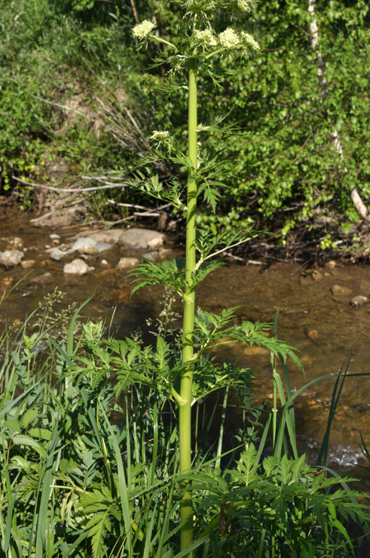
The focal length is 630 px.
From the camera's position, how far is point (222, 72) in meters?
1.88

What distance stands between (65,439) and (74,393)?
0.26 metres

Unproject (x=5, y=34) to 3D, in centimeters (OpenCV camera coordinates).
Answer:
(-263, -358, 926)

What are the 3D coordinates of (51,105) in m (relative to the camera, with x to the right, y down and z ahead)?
(-2.01, -2.62, 9.55)

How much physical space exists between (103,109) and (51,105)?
4.97ft

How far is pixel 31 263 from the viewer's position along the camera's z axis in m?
7.63

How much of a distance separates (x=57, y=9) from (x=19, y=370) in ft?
31.6

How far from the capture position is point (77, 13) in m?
10.6

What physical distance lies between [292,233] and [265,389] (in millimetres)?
2950

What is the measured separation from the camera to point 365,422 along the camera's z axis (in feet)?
14.8

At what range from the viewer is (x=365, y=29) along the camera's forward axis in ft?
21.5

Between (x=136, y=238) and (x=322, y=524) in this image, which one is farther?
(x=136, y=238)

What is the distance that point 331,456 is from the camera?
4.14m

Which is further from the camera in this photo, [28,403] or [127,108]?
[127,108]

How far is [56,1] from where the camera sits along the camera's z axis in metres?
10.7

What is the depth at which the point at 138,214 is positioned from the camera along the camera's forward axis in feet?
27.9

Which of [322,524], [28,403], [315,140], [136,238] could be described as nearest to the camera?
[322,524]

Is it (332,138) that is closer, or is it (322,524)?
(322,524)

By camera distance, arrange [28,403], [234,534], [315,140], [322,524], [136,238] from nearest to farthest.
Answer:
[322,524] → [234,534] → [28,403] → [315,140] → [136,238]

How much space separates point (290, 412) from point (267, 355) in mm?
3108

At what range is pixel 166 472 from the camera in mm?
2278

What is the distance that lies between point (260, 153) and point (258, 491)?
5057 mm

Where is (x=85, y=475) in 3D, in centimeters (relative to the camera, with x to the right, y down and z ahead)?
(-33, 65, 213)
